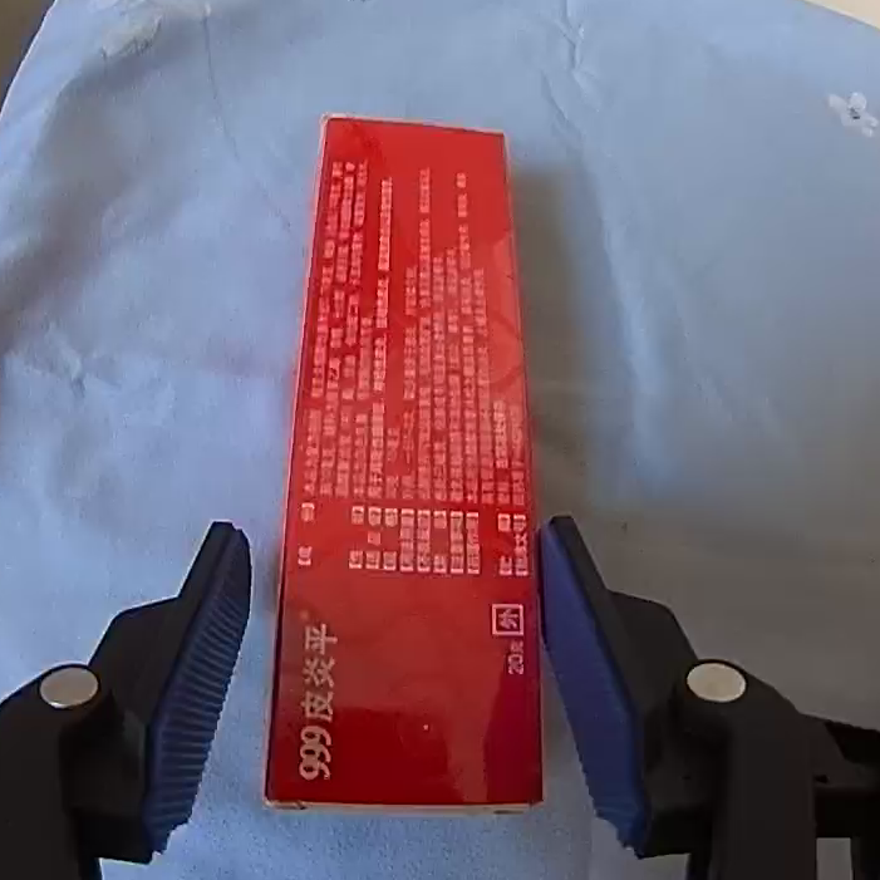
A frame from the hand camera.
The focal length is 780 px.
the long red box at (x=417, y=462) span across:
1.5 inches
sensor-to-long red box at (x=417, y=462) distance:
4.8 inches
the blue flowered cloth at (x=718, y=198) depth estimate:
8.0 inches
